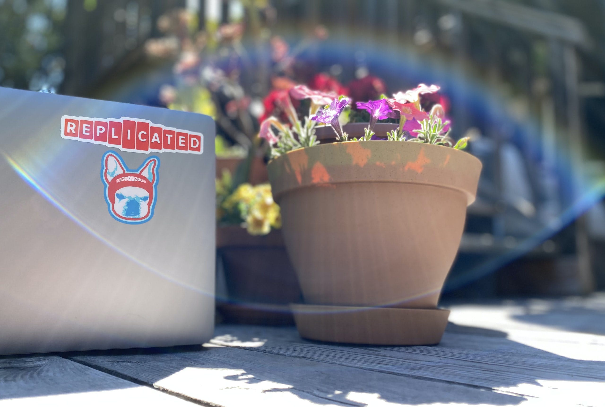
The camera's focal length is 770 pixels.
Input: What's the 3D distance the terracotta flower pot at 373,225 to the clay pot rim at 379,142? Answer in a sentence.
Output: Measured point to point, the terracotta flower pot at 373,225 and the clay pot rim at 379,142 are 7.2 cm apart.
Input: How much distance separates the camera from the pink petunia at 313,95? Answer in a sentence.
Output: The distance between the lens and the pink petunia at 313,95 is 70.6 cm.
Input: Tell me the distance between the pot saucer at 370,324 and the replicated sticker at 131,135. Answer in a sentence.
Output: A string stretched from the pot saucer at 370,324 to the replicated sticker at 131,135 would measure 26.1 cm.
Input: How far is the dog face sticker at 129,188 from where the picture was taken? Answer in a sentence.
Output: The depth at the dog face sticker at 129,188 is 63.9 cm.
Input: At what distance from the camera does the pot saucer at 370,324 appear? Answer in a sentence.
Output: In camera coordinates, the pot saucer at 370,324 has a depth of 67.4 cm.
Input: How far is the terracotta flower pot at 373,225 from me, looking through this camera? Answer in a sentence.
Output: The distance between the lens and the terracotta flower pot at 373,225 is 66.9 cm.
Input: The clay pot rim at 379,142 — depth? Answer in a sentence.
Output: The distance between the lens and the clay pot rim at 379,142 is 65.5 cm.
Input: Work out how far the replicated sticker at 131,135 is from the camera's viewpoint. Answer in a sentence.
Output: The camera is separated from the replicated sticker at 131,135 by 64.5 cm.
